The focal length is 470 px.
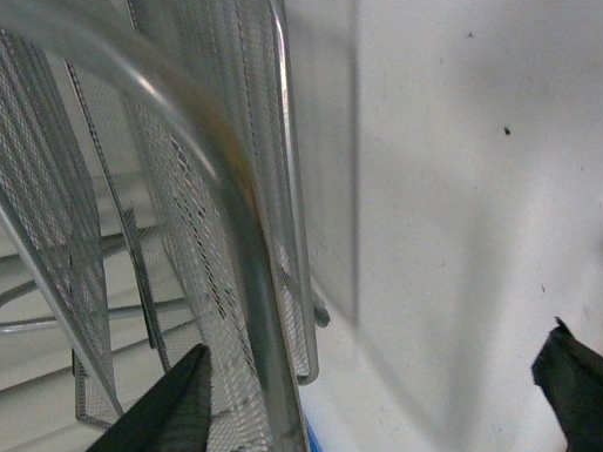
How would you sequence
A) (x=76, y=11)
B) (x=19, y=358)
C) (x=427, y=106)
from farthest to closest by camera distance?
1. (x=19, y=358)
2. (x=427, y=106)
3. (x=76, y=11)

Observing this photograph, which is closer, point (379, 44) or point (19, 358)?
point (379, 44)

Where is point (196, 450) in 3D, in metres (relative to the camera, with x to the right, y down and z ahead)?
(-0.020, 0.042, 0.087)

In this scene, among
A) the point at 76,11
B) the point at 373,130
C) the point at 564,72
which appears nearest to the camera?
the point at 76,11

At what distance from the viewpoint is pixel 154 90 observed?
0.215 ft

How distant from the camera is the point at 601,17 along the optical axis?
10.7 centimetres

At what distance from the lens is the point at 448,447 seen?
0.786 ft

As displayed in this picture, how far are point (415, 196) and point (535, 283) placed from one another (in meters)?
0.068

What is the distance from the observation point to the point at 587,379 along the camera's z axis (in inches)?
3.20

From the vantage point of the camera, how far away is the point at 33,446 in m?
0.633

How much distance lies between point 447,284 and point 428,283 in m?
0.015

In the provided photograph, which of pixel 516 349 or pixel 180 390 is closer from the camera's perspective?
pixel 180 390

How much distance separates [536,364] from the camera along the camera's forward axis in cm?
10.1

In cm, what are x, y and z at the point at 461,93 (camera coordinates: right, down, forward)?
(5.4, -4.5, 15.6)

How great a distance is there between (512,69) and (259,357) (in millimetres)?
110

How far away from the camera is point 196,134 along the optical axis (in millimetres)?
66

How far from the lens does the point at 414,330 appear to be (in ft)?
0.777

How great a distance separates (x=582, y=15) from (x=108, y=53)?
4.25 inches

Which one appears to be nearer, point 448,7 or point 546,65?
point 546,65

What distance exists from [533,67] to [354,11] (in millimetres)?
100

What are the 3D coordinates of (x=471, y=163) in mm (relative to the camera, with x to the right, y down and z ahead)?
(59, -22, 162)

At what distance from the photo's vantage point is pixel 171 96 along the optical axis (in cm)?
6.5

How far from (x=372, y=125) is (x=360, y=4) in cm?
5.2
